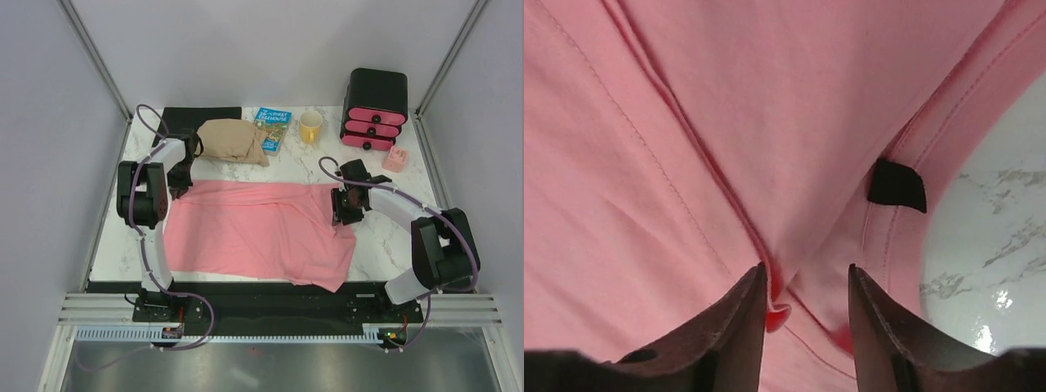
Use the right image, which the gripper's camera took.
gap fingertips the small dark neck label at (896, 186):
0.05m
